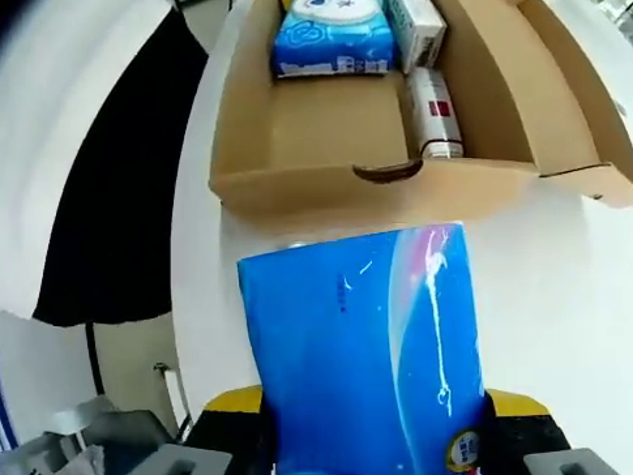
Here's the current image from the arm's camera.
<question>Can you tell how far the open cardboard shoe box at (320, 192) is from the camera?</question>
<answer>12.9cm</answer>
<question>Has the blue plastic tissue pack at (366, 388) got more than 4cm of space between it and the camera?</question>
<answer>yes</answer>
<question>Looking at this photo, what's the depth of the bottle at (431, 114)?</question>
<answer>17.6cm</answer>
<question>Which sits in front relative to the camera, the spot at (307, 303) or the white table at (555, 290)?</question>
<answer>the spot at (307, 303)</answer>
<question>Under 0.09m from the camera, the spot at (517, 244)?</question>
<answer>no</answer>
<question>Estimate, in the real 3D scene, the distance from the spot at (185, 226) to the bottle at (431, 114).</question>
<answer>21.0cm</answer>
